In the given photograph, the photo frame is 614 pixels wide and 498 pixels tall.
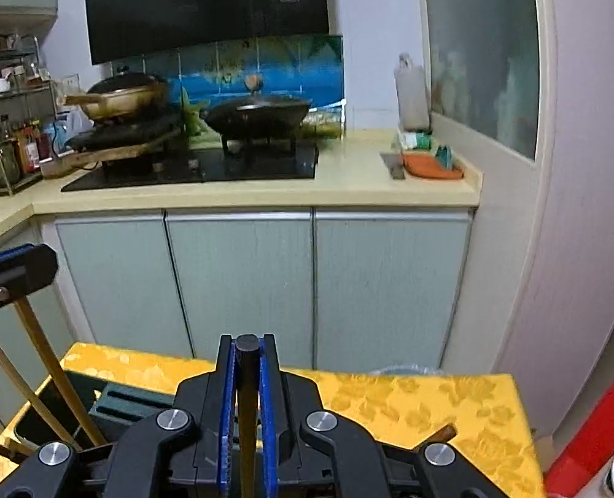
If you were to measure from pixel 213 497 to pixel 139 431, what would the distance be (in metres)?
0.021

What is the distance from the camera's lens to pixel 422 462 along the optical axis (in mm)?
67

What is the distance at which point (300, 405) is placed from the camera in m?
0.087

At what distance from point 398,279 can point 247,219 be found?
39.6 cm

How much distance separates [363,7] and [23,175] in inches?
53.22

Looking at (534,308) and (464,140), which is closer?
(534,308)

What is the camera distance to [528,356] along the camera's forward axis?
0.672m

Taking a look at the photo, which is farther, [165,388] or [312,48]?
[312,48]

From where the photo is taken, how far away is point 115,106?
932 millimetres

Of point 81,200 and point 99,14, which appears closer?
point 81,200

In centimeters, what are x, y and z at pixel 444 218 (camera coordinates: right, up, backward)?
(32.4, 7.2, -84.3)

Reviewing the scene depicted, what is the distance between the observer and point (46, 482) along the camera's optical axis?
48mm

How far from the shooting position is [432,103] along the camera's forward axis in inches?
46.80

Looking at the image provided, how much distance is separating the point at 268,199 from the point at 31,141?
0.991 meters

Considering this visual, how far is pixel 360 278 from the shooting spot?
92.9 cm

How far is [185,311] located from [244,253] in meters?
0.267

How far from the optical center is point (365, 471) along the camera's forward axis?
63mm

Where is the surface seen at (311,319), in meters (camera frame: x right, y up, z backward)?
(0.014, -0.186, -0.996)

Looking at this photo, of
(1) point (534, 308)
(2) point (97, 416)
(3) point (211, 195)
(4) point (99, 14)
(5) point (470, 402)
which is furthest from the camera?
(4) point (99, 14)

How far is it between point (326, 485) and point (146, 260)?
38.35 inches

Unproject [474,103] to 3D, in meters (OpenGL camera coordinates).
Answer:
(0.427, 0.354, -0.825)

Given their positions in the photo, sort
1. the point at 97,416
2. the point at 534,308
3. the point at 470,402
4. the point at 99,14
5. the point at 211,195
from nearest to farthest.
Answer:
the point at 97,416 < the point at 470,402 < the point at 534,308 < the point at 211,195 < the point at 99,14

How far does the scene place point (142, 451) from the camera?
6.3 centimetres
